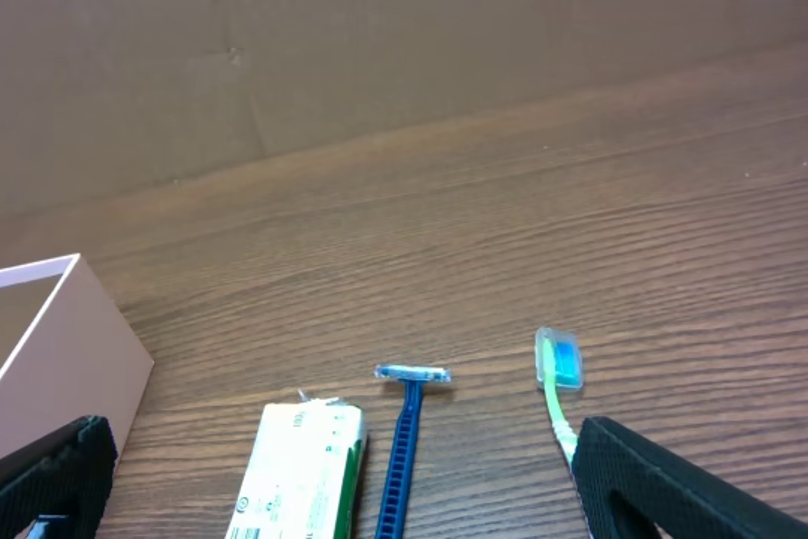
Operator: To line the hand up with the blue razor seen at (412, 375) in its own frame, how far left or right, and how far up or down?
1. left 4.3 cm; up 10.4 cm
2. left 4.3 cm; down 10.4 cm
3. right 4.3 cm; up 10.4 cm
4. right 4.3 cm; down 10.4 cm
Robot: 4. right 4.3 cm; down 10.4 cm
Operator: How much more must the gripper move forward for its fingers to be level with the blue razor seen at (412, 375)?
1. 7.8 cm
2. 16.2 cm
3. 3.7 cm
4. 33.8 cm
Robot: 2. 16.2 cm
